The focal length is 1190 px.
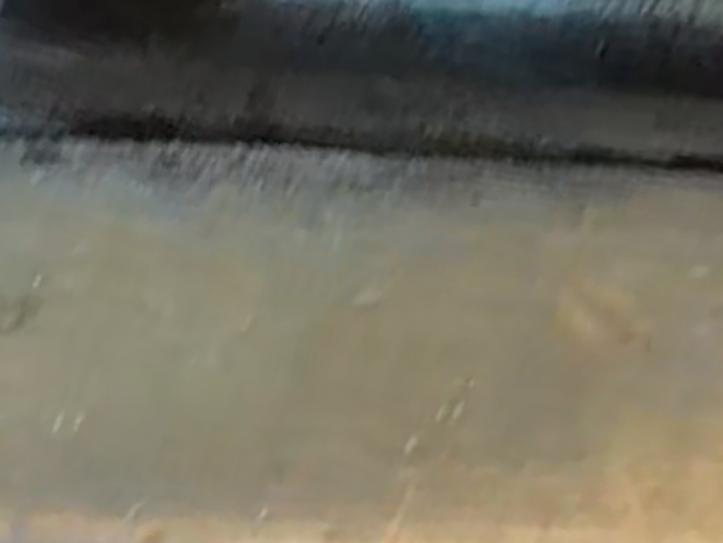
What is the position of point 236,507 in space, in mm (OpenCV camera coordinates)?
(-38, 72, 366)

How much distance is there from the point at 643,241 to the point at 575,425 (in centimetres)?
9.1

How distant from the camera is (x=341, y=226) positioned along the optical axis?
0.447 m

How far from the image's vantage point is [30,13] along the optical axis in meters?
0.485

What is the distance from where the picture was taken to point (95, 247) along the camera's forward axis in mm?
427

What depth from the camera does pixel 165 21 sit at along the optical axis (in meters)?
0.482

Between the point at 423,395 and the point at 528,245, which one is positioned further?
the point at 528,245

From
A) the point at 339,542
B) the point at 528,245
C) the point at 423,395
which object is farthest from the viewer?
the point at 528,245

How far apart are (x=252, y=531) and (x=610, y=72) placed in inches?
10.18

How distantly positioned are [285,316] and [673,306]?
0.448 ft

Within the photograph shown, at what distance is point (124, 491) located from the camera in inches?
14.34

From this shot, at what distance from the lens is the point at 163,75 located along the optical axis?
1.556ft

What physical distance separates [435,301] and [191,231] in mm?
93

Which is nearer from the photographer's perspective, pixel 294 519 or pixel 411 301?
pixel 294 519

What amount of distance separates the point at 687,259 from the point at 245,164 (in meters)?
0.170

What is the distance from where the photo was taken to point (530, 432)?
0.397m

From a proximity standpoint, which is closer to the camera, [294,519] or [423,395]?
[294,519]

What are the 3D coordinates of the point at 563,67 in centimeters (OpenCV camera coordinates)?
(8.4, -8.6, 50.7)

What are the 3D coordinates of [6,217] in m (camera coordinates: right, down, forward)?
(-0.133, -0.020, 0.434)

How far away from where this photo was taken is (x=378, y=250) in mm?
440

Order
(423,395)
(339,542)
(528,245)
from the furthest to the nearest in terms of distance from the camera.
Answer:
(528,245) > (423,395) > (339,542)

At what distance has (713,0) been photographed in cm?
54.2

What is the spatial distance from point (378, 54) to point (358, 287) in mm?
112
